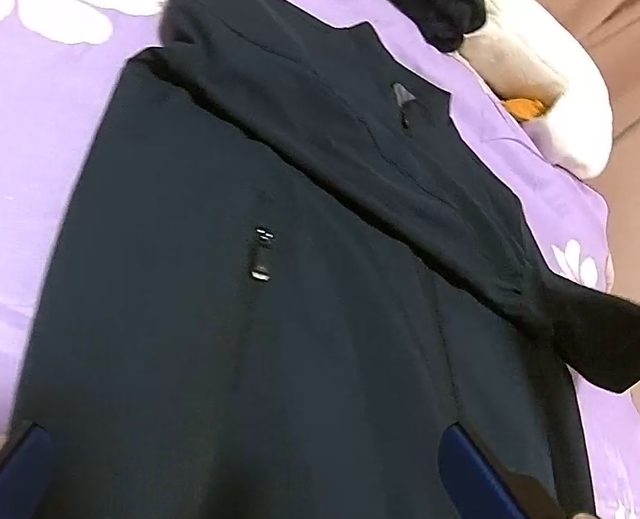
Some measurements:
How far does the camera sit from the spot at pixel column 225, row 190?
~26.3 centimeters
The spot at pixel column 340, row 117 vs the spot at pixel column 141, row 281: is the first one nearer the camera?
No
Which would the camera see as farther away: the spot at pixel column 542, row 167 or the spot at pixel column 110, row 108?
The spot at pixel column 542, row 167
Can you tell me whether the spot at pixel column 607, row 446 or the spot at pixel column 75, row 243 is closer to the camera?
The spot at pixel column 75, row 243
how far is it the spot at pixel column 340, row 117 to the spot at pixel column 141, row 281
~24.8 centimeters
